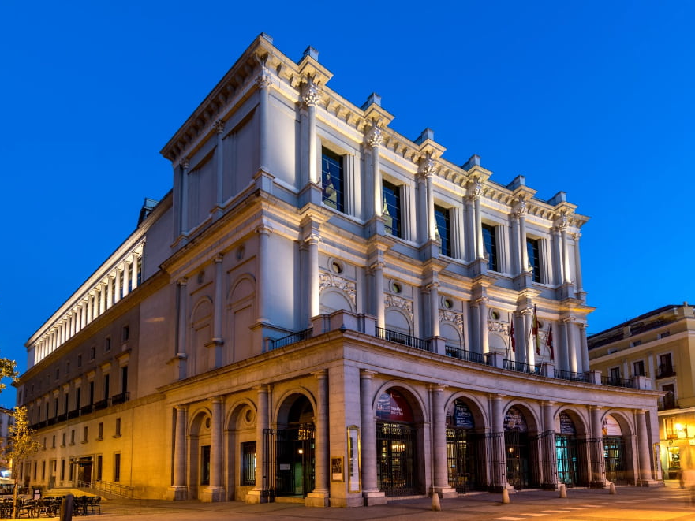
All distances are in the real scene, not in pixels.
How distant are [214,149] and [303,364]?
53.3 ft

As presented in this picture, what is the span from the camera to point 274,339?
31.2m

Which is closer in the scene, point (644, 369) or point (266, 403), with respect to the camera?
point (266, 403)

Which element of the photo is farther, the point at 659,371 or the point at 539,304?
the point at 659,371

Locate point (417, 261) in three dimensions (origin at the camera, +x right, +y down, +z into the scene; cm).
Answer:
(407, 4, 3973)

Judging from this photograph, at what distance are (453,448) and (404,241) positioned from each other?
12.4 metres

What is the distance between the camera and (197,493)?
3428 cm

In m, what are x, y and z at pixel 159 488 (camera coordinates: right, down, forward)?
(-10.03, 12.18, 36.81)

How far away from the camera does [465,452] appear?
3428 centimetres

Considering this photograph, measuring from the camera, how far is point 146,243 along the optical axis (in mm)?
48456

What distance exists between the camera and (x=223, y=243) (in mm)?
35204

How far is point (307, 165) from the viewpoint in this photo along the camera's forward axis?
35371mm

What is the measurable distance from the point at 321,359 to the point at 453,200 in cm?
2151

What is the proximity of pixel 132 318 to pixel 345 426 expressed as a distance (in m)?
26.2

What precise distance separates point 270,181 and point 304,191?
2.05 metres

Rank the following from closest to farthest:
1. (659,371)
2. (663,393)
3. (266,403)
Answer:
(266,403) → (663,393) → (659,371)

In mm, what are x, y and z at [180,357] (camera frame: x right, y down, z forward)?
(-9082, 5268, 37394)

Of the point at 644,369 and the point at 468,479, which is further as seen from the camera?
the point at 644,369

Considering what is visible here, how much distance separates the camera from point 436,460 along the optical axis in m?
30.4

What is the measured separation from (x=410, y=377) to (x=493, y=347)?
16364 mm

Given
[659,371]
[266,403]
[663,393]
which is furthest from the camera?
[659,371]

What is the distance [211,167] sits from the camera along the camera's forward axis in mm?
39786

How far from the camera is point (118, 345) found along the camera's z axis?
48.8 m
